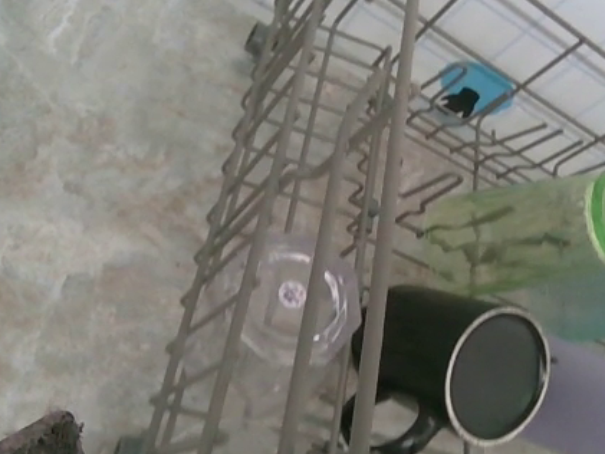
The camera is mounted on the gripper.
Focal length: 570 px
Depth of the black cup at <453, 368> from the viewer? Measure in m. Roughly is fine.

Approx. 0.29 metres.

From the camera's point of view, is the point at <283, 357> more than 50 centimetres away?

No.

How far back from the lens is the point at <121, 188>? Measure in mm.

Approx. 384 millimetres.

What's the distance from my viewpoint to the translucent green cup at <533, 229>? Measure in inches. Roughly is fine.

Approx. 14 inches.

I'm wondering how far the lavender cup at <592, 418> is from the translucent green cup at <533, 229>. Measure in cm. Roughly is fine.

Approx. 13 centimetres.

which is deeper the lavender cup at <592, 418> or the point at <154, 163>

The point at <154, 163>.

